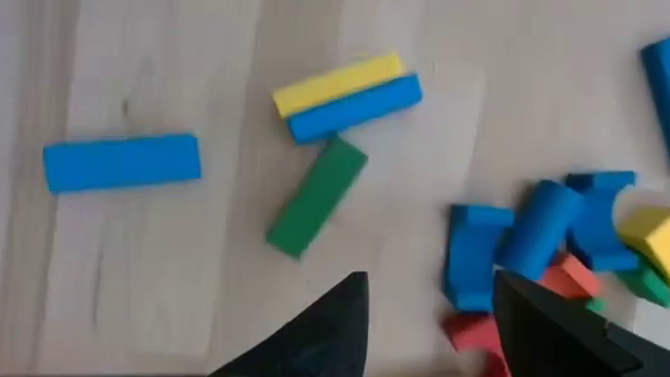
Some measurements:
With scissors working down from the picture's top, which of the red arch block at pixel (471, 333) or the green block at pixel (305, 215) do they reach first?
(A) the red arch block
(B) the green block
(B)
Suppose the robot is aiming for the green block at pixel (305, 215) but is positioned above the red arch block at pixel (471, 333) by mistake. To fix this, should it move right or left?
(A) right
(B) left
(B)
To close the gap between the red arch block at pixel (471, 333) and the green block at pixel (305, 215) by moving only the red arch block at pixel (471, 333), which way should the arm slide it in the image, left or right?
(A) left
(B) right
(A)
